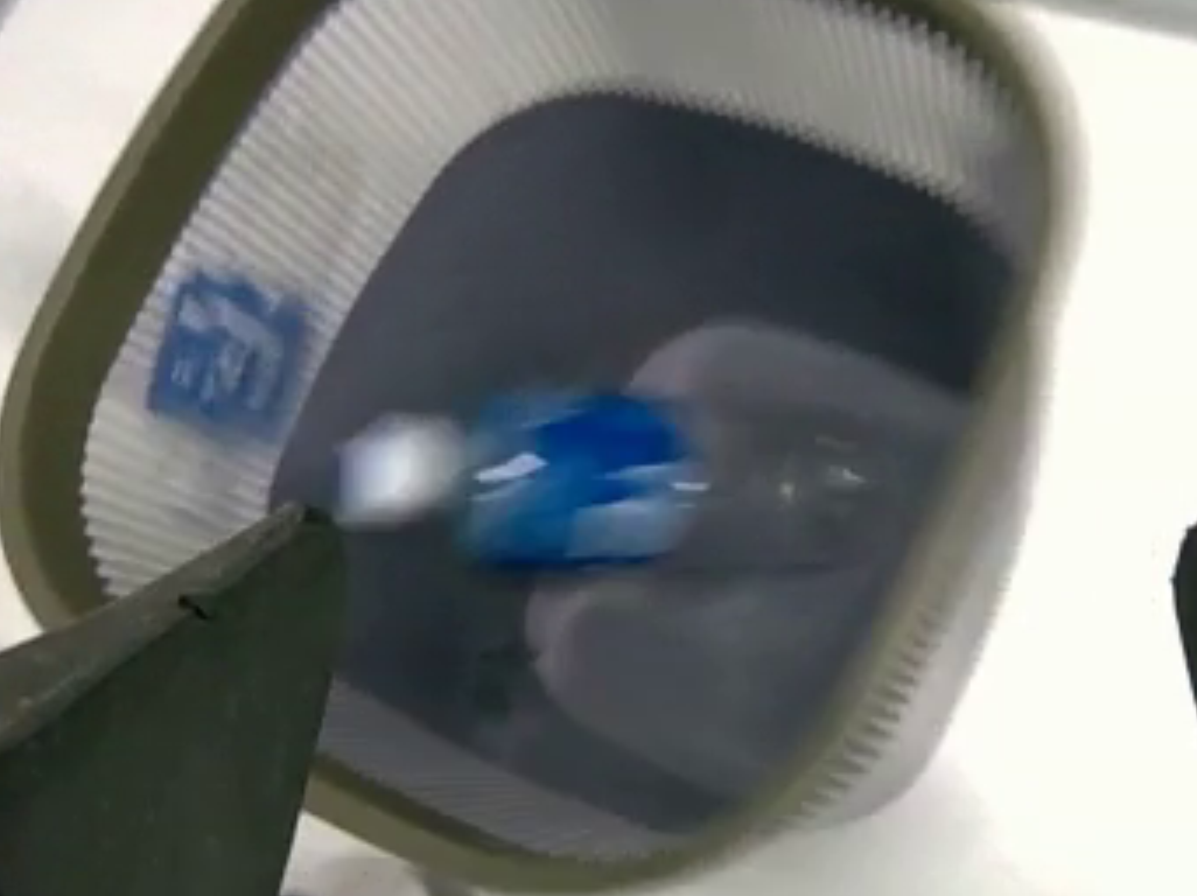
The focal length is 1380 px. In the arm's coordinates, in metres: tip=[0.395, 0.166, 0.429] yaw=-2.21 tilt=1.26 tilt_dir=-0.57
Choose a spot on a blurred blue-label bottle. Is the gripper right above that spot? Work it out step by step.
Blurred blue-label bottle: at (568, 470)
Where the gripper would land: (1007, 797)
Offset right in the picture ≈ -0.139 m
Offset up in the picture ≈ 0.105 m
Picture right, in the arm's axes = (cos(yaw), sin(yaw)) = (cos(-2.21), sin(-2.21)) = (-0.597, -0.803)
Picture up, in the arm's axes = (-sin(yaw), cos(yaw)) = (0.803, -0.597)
Move = offset right · picture right + offset up · picture up = -0.139 · (-0.597, -0.803) + 0.105 · (0.803, -0.597) = (0.167, 0.049) m
Target = tip + move = (0.395, 0.166) + (0.167, 0.049) = (0.562, 0.215) m
Length of the move = √(0.167² + 0.049²) = 0.174 m
Lined up (within 0.02 m)? 0.174 ≥ 0.02, so no
